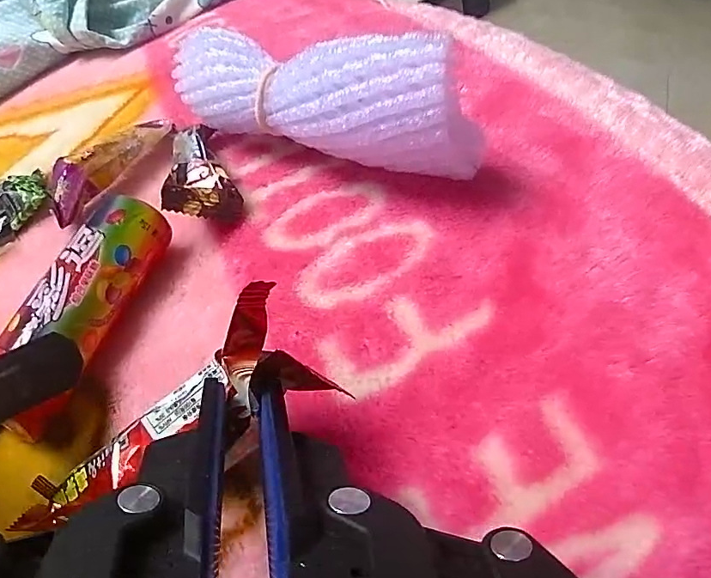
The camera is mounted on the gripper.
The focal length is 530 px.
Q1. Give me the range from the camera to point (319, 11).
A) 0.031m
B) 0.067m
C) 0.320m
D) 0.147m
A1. C)

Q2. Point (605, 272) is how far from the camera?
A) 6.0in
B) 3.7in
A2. A)

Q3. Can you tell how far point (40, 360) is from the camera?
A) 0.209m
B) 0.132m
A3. B)

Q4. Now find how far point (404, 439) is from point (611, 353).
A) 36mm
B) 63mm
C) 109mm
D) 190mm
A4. B)

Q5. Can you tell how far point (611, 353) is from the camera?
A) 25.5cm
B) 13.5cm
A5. B)

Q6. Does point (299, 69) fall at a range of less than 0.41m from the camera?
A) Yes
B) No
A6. A)

